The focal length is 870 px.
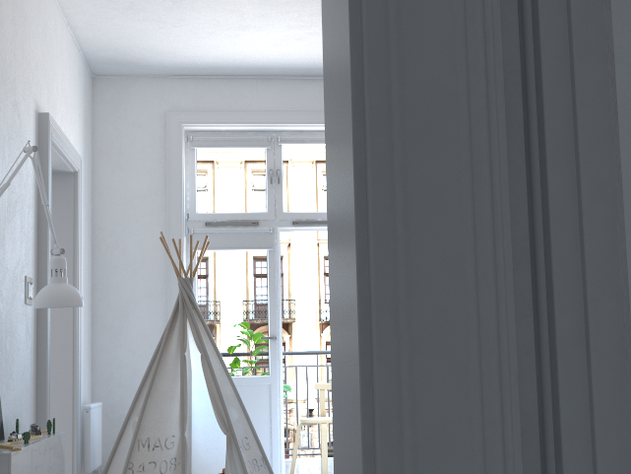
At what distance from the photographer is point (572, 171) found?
69 cm

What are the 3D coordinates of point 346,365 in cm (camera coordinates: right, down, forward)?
(3, 11, 75)

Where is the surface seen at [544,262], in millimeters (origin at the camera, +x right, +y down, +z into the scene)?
(183, 21, 696)

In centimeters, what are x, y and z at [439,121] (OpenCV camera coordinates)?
(10, -9, 68)

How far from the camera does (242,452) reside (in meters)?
5.04

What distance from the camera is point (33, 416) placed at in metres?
4.09

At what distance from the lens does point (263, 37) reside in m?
5.48

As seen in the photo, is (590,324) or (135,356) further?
(135,356)

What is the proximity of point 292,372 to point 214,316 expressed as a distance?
2241 centimetres

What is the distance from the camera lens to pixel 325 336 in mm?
28375

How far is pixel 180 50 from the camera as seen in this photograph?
5.67 meters

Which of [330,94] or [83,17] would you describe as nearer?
[330,94]

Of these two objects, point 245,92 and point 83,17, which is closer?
point 83,17

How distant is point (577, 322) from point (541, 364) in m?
0.04

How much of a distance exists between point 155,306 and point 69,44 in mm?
1785

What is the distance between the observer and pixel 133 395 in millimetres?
5791

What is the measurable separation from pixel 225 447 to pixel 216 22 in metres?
2.61

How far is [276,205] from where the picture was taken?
6.19 m

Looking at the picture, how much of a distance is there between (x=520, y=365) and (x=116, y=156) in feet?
18.3

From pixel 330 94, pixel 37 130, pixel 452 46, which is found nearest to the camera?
pixel 452 46

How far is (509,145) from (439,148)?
9 centimetres

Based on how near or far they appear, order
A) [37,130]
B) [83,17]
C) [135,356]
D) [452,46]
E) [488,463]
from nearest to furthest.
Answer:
[488,463]
[452,46]
[37,130]
[83,17]
[135,356]

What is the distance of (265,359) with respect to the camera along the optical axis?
6.04m
